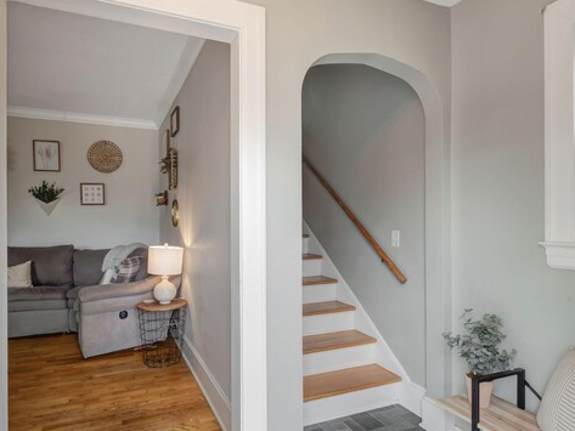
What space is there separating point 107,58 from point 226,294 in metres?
2.38

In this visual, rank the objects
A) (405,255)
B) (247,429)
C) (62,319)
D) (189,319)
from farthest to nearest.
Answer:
(62,319)
(189,319)
(405,255)
(247,429)

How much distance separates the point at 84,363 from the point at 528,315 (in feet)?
11.2

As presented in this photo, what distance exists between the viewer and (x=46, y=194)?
462cm

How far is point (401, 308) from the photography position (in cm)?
258

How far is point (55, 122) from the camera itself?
474cm

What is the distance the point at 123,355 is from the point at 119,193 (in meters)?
2.43

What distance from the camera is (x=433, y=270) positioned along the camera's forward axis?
2.31 m

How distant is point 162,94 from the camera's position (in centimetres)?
412

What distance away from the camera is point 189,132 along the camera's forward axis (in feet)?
10.7

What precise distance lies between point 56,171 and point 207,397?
148 inches

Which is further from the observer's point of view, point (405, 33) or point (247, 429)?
point (405, 33)

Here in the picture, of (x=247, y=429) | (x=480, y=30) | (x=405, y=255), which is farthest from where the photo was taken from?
(x=405, y=255)

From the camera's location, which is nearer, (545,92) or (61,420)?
(545,92)

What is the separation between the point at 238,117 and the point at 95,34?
5.95 ft

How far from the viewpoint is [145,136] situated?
522 cm

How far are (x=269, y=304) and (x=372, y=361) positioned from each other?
139 cm

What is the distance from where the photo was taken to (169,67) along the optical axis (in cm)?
336

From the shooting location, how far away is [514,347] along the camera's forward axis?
195 centimetres

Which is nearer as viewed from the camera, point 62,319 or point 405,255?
point 405,255

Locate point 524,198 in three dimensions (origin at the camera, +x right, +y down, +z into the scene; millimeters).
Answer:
(1148, -83, 1895)

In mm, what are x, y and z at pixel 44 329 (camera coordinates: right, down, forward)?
(-2691, 1262, 3990)

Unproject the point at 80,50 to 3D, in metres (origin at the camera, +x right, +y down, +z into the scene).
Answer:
(-1.70, -1.36, 2.98)
